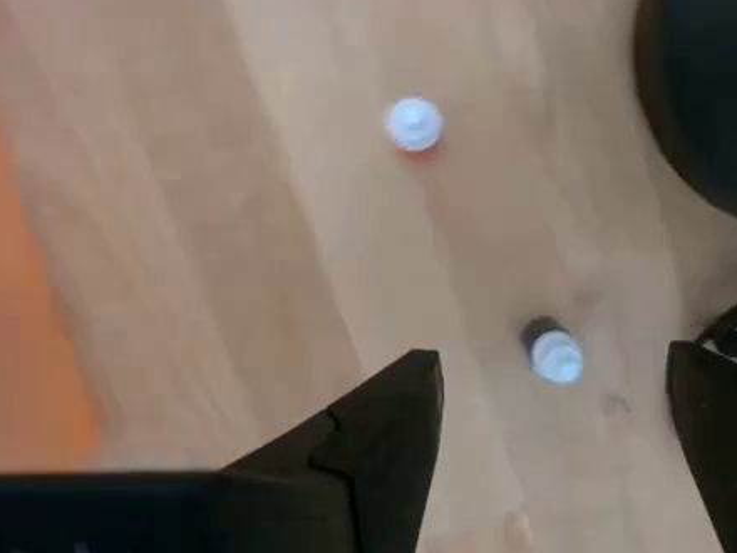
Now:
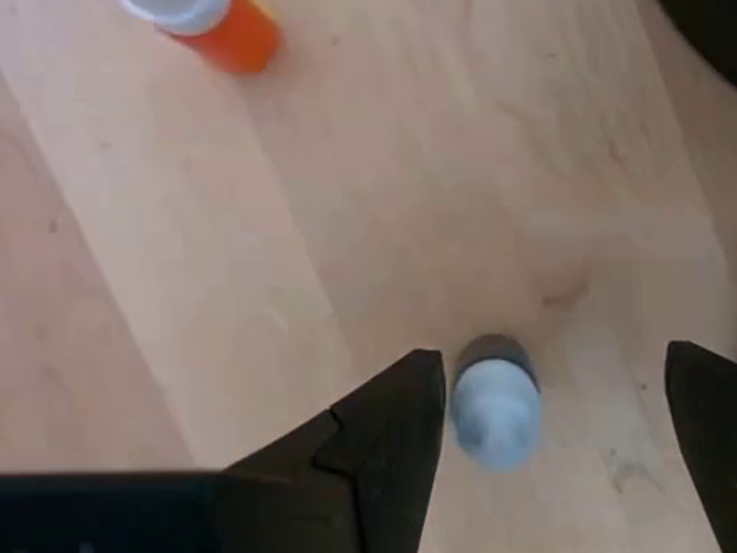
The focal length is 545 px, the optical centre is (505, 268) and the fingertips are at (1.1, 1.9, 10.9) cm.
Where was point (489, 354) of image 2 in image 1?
[551, 327]
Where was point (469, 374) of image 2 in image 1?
[542, 337]
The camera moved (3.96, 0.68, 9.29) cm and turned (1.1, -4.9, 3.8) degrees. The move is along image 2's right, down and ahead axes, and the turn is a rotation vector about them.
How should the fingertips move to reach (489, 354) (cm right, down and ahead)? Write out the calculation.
Same point in image 1: (551, 327)
Lens distortion: small
Corrected for the turn = (551, 327) rotated by (-1.1, 4.9, -3.8) degrees = (603, 334)
Shift in x = 603 - 489 = 114 px
Pixels from centre = 603 - 505 = 98 px
Depth = (focal length · move right - pixels from centre · move ahead) / shift = (545 · 3.96 - 98 · 9.29) / 114 = (2158.2 - 910.42) / 114 = 1247.78 / 114 = 10.9 cm
Right of the camera = (x - centre x) · depth / focal length = (489 - 505) · 10.9 / 545 = -0.3 cm
Down from the camera = (y - centre y) · depth / focal length = (354 - 268) · 10.9 / 545 = 1.7 cm
Offset = (right, down, depth) - fingertips = (-0.3, 1.7, 10.9) - (1.1, 1.9, 10.9) = (-1.4, -0.2, 0.0) cm
Would the fingertips close on that exact spot? yes
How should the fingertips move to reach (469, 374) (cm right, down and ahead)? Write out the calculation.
Same point in image 1: (542, 337)
Lens distortion: small
Corrected for the turn = (542, 337) rotated by (-1.1, 4.9, -3.8) degrees = (594, 344)
Shift in x = 594 - 469 = 125 px
Pixels from centre = 594 - 505 = 89 px
Depth = (focal length · move right - pixels from centre · move ahead) / shift = (545 · 3.96 - 89 · 9.29) / 125 = (2158.2 - 826.81) / 125 = 1331.39 / 125 = 10.7 cm
Right of the camera = (x - centre x) · depth / focal length = (469 - 505) · 10.7 / 545 = -0.7 cm
Down from the camera = (y - centre y) · depth / focal length = (374 - 268) · 10.7 / 545 = 2.1 cm
Offset = (right, down, depth) - fingertips = (-0.7, 2.1, 10.7) - (1.1, 1.9, 10.9) = (-1.8, 0.2, -0.2) cm
Would the fingertips close on that exact spot? yes
